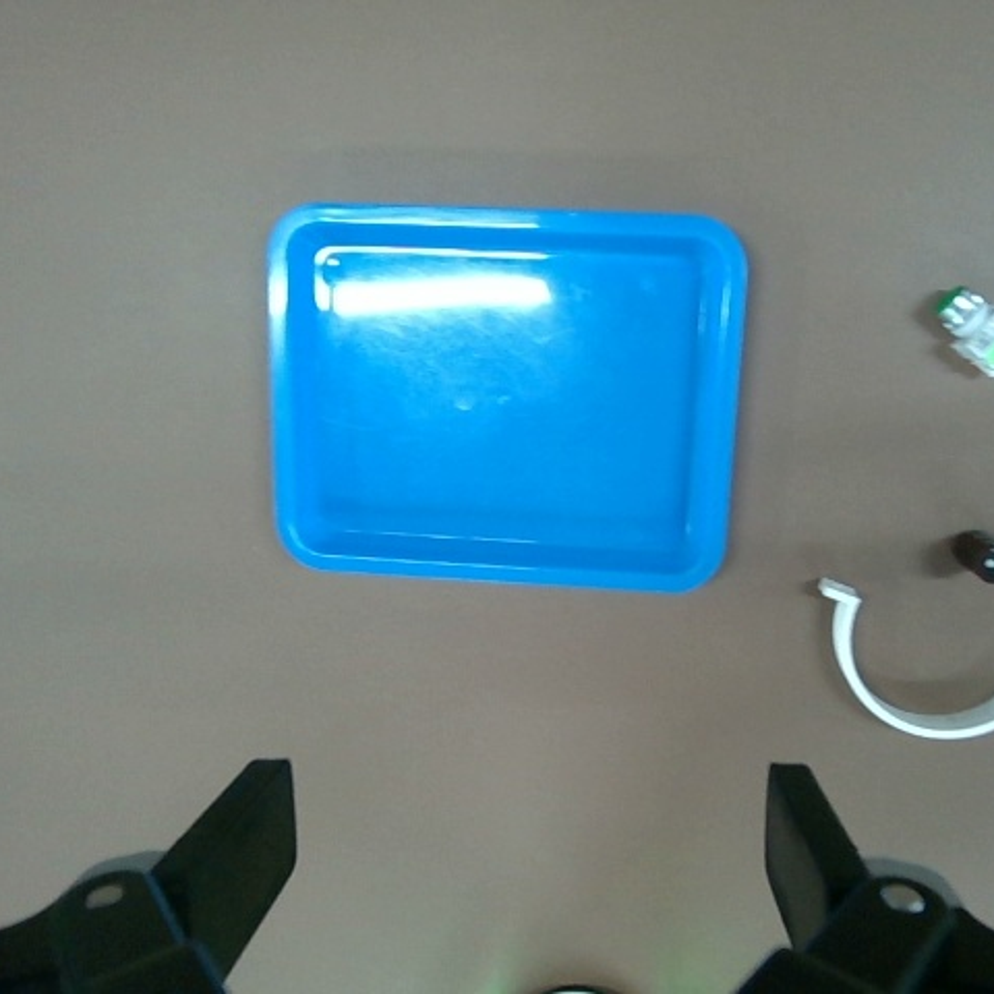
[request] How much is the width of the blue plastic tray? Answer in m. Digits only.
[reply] 0.330
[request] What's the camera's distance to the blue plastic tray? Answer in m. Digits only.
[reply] 0.596
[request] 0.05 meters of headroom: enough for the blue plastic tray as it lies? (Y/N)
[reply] Y
